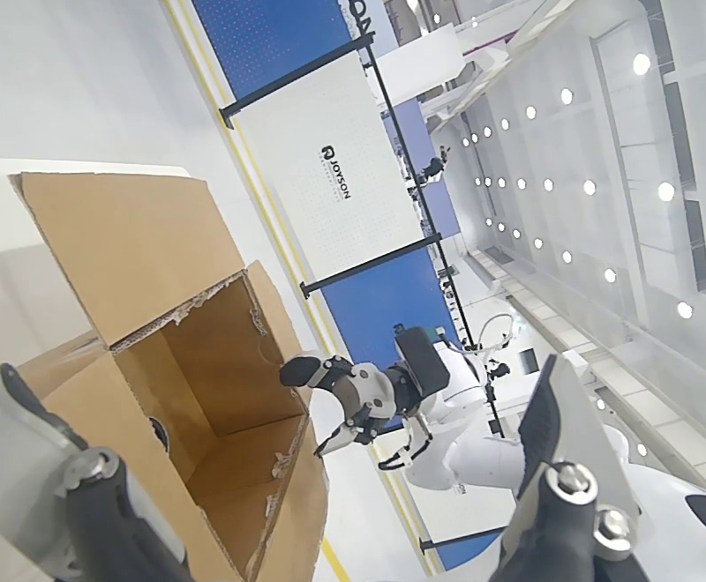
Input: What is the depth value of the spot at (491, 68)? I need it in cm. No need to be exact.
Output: 644 centimetres from the camera.
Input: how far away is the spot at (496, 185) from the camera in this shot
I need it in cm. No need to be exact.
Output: That's 765 centimetres.
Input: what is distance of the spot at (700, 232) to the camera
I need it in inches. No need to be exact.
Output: I'd say 199 inches.
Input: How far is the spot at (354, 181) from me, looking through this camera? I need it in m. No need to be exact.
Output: 3.18 metres from the camera.
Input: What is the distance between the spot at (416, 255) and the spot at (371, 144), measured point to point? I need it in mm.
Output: It comes to 855 millimetres.
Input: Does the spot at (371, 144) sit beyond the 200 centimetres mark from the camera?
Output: yes
